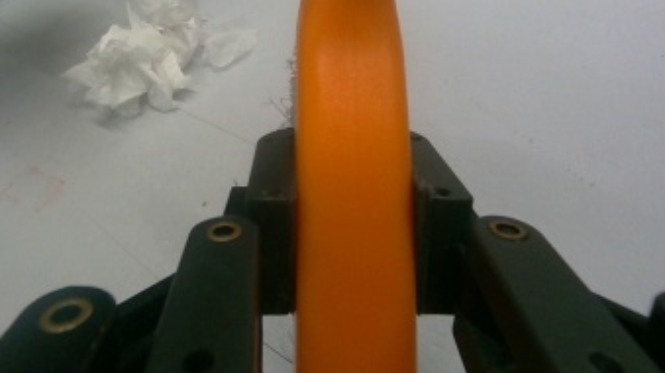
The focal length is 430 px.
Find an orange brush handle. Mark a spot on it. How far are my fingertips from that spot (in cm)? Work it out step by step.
Where the fingertips would meet: at (334, 171), depth ~ 11.2 cm
Orange brush handle: at (356, 266), depth ~ 7.7 cm
Forward = object depth - fingertip depth = 7.7 - 11.2 = -3.5 cm
Right of the fingertips ~ 0.1 cm
Down from the fingertips ~ 1.5 cm
Straight-line distance = sqrt(forward**2 + right**2 + down**2) = sqrt((-3.5)**2 + 0.1**2 + 1.5**2) = 3.8 cm
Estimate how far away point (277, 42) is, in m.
0.330
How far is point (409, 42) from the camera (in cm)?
29.4
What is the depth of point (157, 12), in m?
0.322
